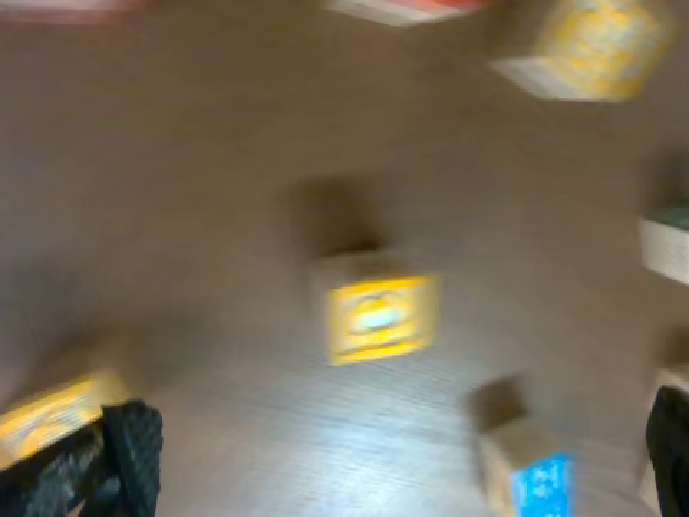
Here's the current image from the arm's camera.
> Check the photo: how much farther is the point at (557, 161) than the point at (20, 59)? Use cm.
Roughly 5.7 cm.
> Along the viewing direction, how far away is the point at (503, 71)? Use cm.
Roughly 18.1 cm.
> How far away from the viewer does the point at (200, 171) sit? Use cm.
Roughly 16.6 cm.
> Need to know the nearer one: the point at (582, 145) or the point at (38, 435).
The point at (38, 435).
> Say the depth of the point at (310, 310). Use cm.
Roughly 19.3 cm.
